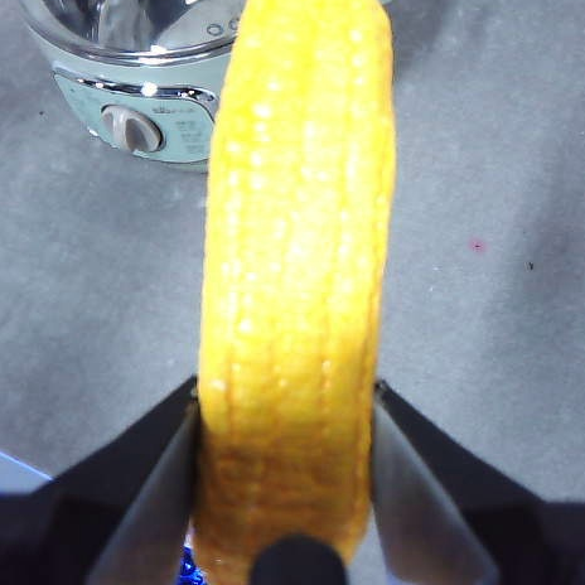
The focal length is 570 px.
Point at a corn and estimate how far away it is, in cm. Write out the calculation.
Position in the image: (301, 174)
Edges: (205, 278), (380, 287)
Size in the image = √((380 - 205)² + (287 - 278)²) = 175 px
Real size ≈ 3.4 cm
Distance = focal length · real size / size in the image = 570 · 3.4 / 175 = 11.1 cm
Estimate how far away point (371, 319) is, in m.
0.110
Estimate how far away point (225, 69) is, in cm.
32.3
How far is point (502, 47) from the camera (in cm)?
44.6
